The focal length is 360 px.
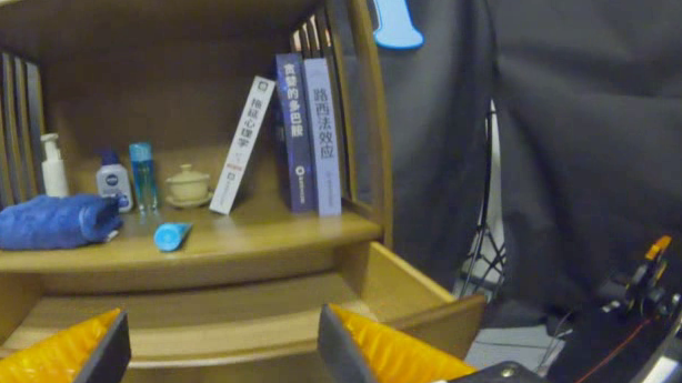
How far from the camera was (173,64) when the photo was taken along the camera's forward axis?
2.121ft

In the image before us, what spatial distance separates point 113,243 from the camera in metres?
0.412

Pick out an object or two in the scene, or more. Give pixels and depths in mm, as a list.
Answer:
- lidded ceramic cup (188, 185): 591 mm
- folded blue towel (54, 221): 353 mm
- countertop (262, 237): 446 mm
- white pump bottle (52, 167): 489 mm
- small blue tube (171, 237): 382 mm

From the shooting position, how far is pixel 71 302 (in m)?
0.417

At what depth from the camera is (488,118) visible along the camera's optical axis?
3.503 feet

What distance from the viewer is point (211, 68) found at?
68.0cm

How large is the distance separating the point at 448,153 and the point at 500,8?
0.591 meters

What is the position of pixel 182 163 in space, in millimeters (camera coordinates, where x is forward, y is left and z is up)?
(684, 318, 65)

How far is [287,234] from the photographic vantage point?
1.496ft

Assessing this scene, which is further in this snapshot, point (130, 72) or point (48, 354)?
point (130, 72)

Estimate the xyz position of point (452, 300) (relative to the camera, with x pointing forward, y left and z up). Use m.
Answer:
(0.305, -0.106, -0.109)

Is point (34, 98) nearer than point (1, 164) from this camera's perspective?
No

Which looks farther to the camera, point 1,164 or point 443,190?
point 443,190

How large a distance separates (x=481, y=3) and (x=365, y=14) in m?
0.867

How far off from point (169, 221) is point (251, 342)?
264 mm

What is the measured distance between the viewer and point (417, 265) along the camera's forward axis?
106.2 cm

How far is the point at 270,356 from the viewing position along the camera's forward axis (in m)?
0.210

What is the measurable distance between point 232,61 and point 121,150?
31.9 centimetres
